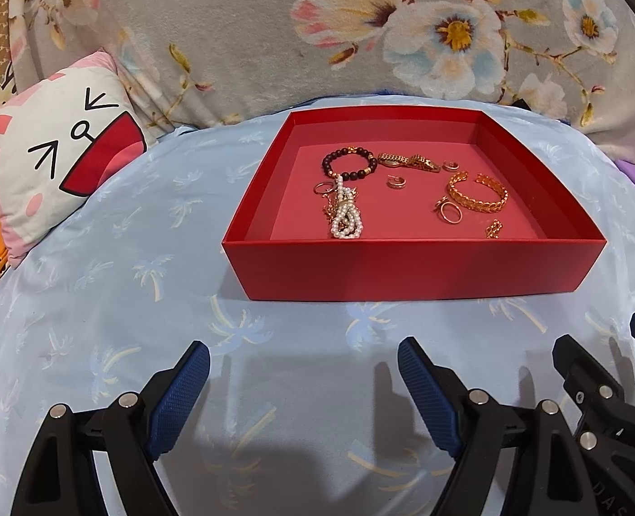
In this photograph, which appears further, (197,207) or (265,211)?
(197,207)

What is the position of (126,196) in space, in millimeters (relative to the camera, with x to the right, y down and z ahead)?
(-271, -91, 323)

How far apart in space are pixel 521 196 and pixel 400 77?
0.316 meters

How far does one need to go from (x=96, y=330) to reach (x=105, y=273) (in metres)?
0.072

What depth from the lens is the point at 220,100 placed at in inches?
17.46

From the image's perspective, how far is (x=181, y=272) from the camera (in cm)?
19.8

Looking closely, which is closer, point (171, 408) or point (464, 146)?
point (171, 408)

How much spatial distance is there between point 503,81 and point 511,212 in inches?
14.14

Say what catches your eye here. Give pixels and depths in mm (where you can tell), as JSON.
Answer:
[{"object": "dark beaded bracelet", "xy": [349, 164]}, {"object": "pale blue palm-print cloth", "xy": [121, 288], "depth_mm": 191}, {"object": "gold cuff bangle", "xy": [478, 193]}, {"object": "cartoon-face cushion", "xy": [53, 152]}, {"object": "white pearl strand", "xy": [347, 218]}, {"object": "open red box", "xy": [415, 268], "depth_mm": 136}]

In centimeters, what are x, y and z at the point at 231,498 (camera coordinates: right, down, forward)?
(-3.7, 10.7, 8.5)

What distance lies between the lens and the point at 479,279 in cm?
13.8

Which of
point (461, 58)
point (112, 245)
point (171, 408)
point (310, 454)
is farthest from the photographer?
point (461, 58)

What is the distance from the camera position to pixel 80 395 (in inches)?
4.65

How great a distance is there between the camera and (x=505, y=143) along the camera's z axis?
22.6 cm

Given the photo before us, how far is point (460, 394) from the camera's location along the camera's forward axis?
0.233 ft

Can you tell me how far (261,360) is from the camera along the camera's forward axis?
0.457ft

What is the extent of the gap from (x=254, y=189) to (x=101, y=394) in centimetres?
17.6

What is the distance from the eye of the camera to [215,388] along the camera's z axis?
128 millimetres
